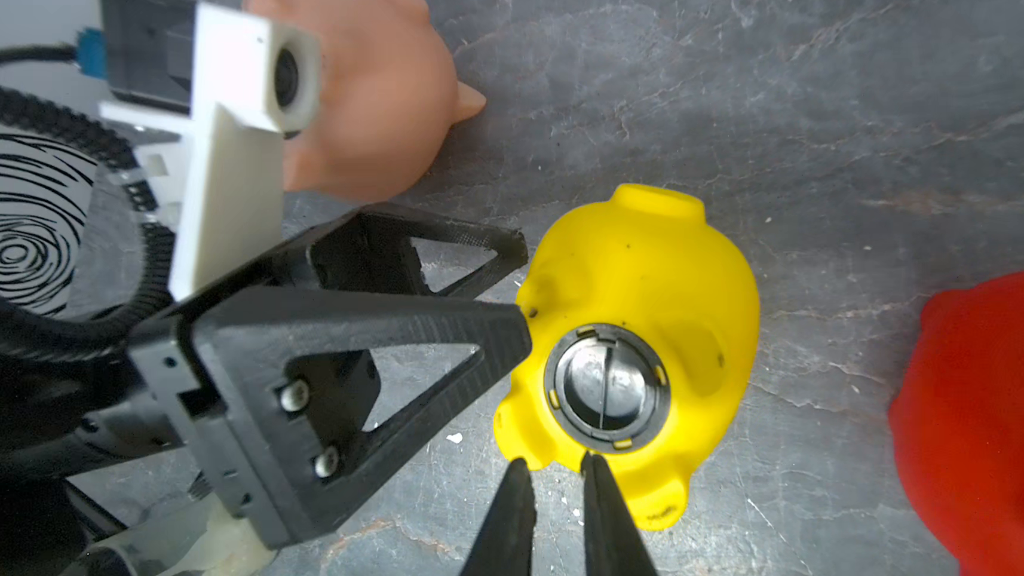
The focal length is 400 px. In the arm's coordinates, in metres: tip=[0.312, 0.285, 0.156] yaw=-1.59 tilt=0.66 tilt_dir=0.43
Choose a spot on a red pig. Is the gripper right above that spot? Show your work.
Red pig: pixel (1018, 435)
Going straight down, the gripper lands at: (606, 412)
Offset right in the image ≈ 0.121 m
Offset up in the image ≈ 0.003 m
Image right, in the arm's axes = (cos(yaw), sin(yaw)) = (cos(-1.59), sin(-1.59)) = (-0.019, -1.000)
Image up, in the arm's axes = (-sin(yaw), cos(yaw)) = (1.000, -0.019)
Move = offset right · image right + offset up · image up = 0.121 · (-0.019, -1.000) + 0.003 · (1.000, -0.019) = (0.001, -0.121) m
Goal = tip + move = (0.312, 0.285) + (0.001, -0.121) = (0.313, 0.164) m
Distance to move = √(0.001² + (-0.121)²) = 0.121 m
Lined up (within 0.02 m)? 0.121 ≥ 0.02, so no
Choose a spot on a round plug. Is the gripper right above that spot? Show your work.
Round plug: pixel (606, 383)
Going straight down, the gripper lands at: (606, 412)
Offset right in the image ≈ 0.000 m
Offset up in the image ≈ 0.010 m
Image right, in the arm's axes = (cos(yaw), sin(yaw)) = (cos(-1.59), sin(-1.59)) = (-0.019, -1.000)
Image up, in the arm's axes = (-sin(yaw), cos(yaw)) = (1.000, -0.019)
Move = offset right · image right + offset up · image up = 0.000 · (-0.019, -1.000) + 0.010 · (1.000, -0.019) = (0.010, 0.000) m
Goal = tip + move = (0.312, 0.285) + (0.010, 0.000) = (0.322, 0.285) m
Distance to move = √(0.010² + 0.000²) = 0.010 m
Lined up (within 0.02 m)? 0.010 < 0.02, so yes
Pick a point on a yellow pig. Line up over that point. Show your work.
Yellow pig: pixel (640, 325)
Going straight down, the gripper lands at: (606, 412)
Offset right in the image ≈ 0.014 m
Offset up in the image ≈ 0.031 m
Image right, in the arm's axes = (cos(yaw), sin(yaw)) = (cos(-1.59), sin(-1.59)) = (-0.019, -1.000)
Image up, in the arm's axes = (-sin(yaw), cos(yaw)) = (1.000, -0.019)
Move = offset right · image right + offset up · image up = 0.014 · (-0.019, -1.000) + 0.031 · (1.000, -0.019) = (0.031, -0.015) m
Goal = tip + move = (0.312, 0.285) + (0.031, -0.015) = (0.343, 0.270) m
Distance to move = √(0.031² + (-0.015)²) = 0.034 m
Lined up before the move (within 0.02 m)? 0.034 ≥ 0.02, so no
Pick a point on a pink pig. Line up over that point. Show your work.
Pink pig: pixel (379, 89)
Going straight down, the gripper lands at: (606, 412)
Offset right in the image ≈ -0.113 m
Offset up in the image ≈ 0.134 m
Image right, in the arm's axes = (cos(yaw), sin(yaw)) = (cos(-1.59), sin(-1.59)) = (-0.019, -1.000)
Image up, in the arm's axes = (-sin(yaw), cos(yaw)) = (1.000, -0.019)
Move = offset right · image right + offset up · image up = -0.113 · (-0.019, -1.000) + 0.134 · (1.000, -0.019) = (0.136, 0.110) m
Goal = tip + move = (0.312, 0.285) + (0.136, 0.110) = (0.448, 0.395) m
Distance to move = √(0.136² + 0.110²) = 0.175 m
Lined up before the move (within 0.02 m)? 0.175 ≥ 0.02, so no
